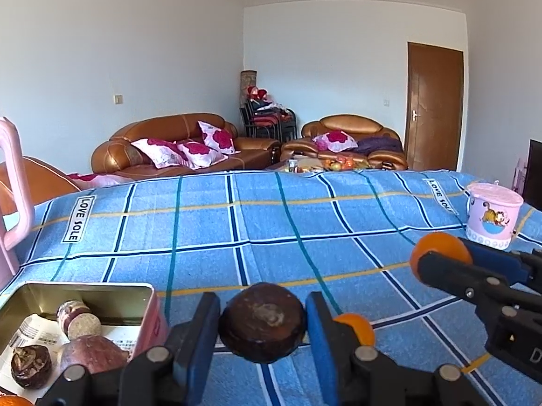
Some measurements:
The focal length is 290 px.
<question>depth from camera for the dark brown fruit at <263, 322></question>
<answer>About 11.1 cm from the camera.</answer>
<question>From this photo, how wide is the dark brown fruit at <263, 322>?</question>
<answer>roughly 3.4 cm</answer>
